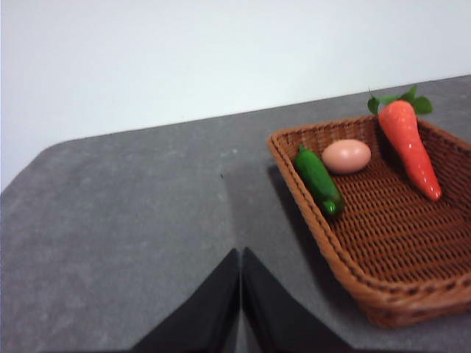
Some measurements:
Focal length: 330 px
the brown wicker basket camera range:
12 in
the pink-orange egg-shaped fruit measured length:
2 in
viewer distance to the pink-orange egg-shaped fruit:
16 in
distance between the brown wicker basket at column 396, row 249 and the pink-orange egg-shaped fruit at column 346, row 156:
5 in
